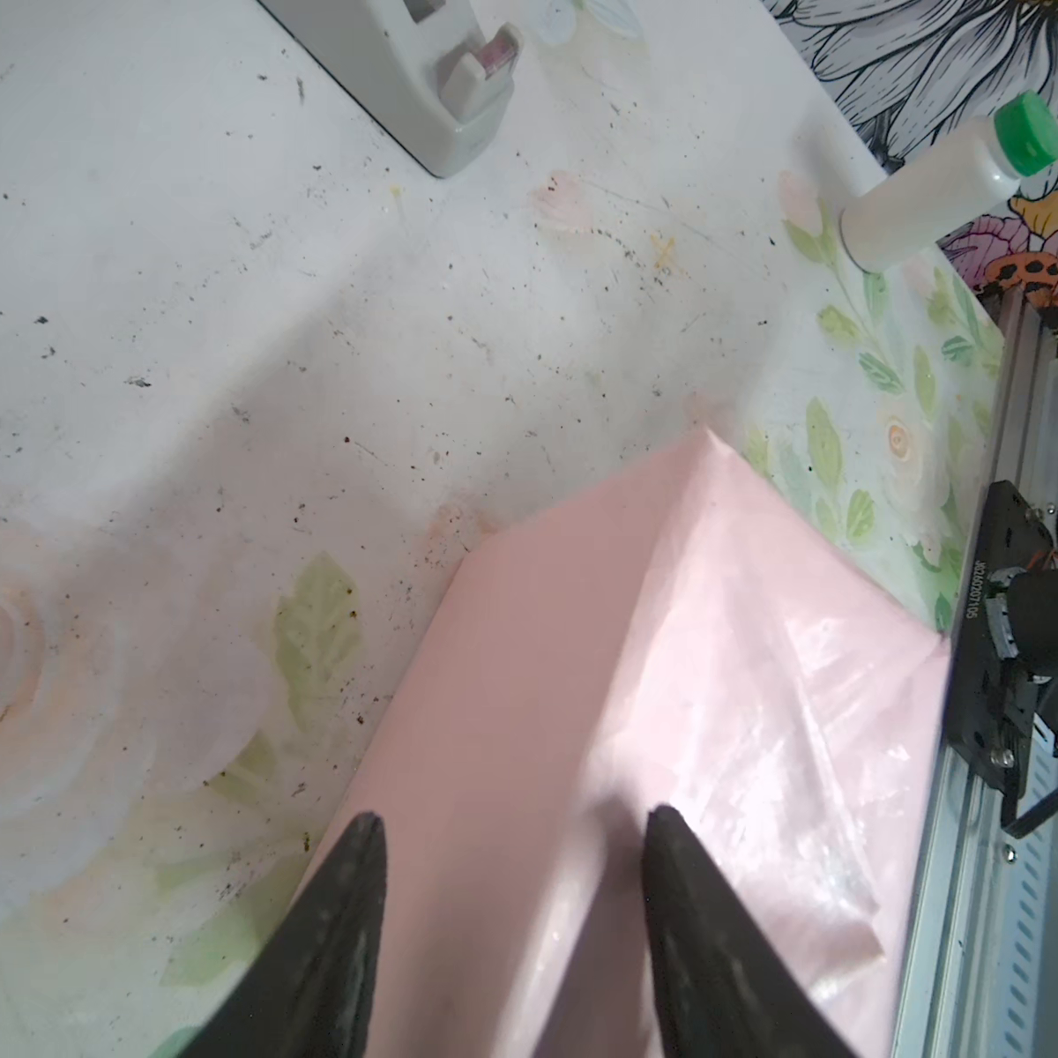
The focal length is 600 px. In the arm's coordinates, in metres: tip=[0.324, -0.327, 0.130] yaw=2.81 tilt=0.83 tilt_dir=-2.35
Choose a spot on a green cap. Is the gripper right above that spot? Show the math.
Green cap: at (1028, 134)
Where the gripper would land: (511, 853)
Error right in the image ≈ 0.323 m
Error up in the image ≈ 0.292 m
Image right, in the arm's axes = (cos(yaw), sin(yaw)) = (cos(2.81), sin(2.81)) = (-0.946, 0.326)
Image up, in the arm's axes = (-sin(yaw), cos(yaw)) = (-0.326, -0.946)
Move = error right × image right + error up × image up = 0.323 × (-0.946, 0.326) + 0.292 × (-0.326, -0.946) = (-0.401, -0.171) m
New position = tip + move = (0.324, -0.327) + (-0.401, -0.171) = (-0.077, -0.498) m
Distance to move = √((-0.401)² + (-0.171)²) = 0.436 m
Lined up (within 0.02 m)? 0.436 ≥ 0.02, so no
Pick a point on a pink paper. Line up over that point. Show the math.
Pink paper: at (664, 648)
Where the gripper would land: (511, 853)
Error right in the image ≈ 0.023 m
Error up in the image ≈ 0.029 m
Image right, in the arm's axes = (cos(yaw), sin(yaw)) = (cos(2.81), sin(2.81)) = (-0.946, 0.326)
Image up, in the arm's axes = (-sin(yaw), cos(yaw)) = (-0.326, -0.946)
Move = error right × image right + error up × image up = 0.023 × (-0.946, 0.326) + 0.029 × (-0.326, -0.946) = (-0.031, -0.020) m
New position = tip + move = (0.324, -0.327) + (-0.031, -0.020) = (0.293, -0.347) m
Distance to move = √((-0.031)² + (-0.020)²) = 0.037 m
Already lined up (within 0.02 m)? 0.037 ≥ 0.02, so no
